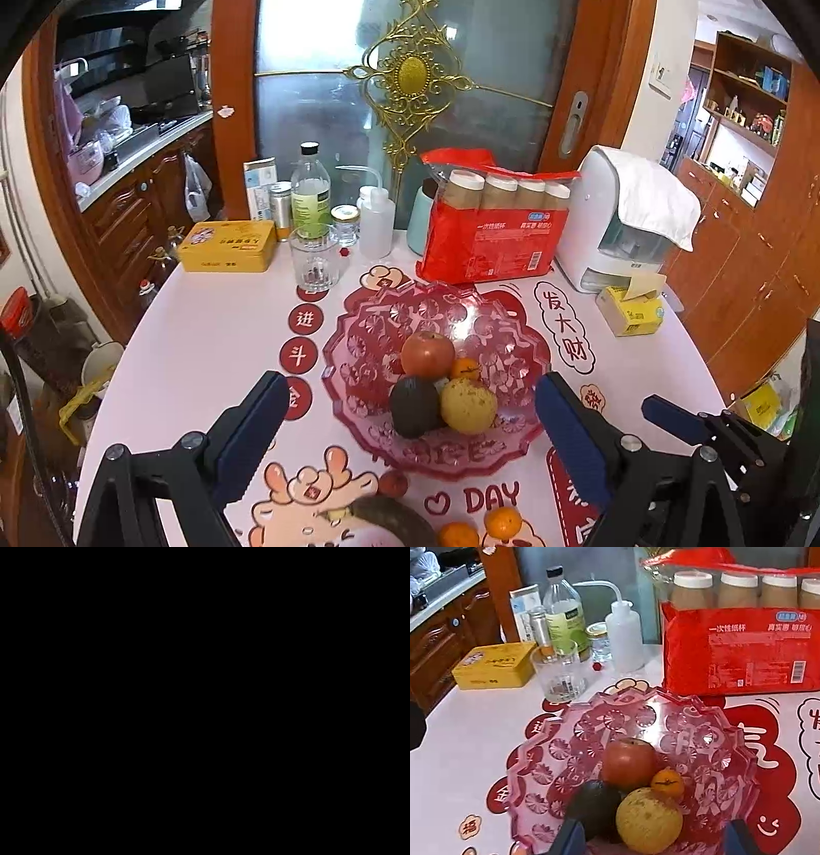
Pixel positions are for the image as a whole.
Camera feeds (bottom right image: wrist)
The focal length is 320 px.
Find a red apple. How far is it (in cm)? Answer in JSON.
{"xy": [628, 763], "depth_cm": 36.3}
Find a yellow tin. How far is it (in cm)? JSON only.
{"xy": [493, 668], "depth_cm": 56.5}
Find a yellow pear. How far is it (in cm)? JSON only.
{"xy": [649, 820], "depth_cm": 29.4}
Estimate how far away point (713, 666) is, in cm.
47.0
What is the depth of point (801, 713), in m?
0.48
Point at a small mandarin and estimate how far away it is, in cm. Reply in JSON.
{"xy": [667, 783], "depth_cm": 35.9}
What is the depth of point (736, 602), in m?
0.41
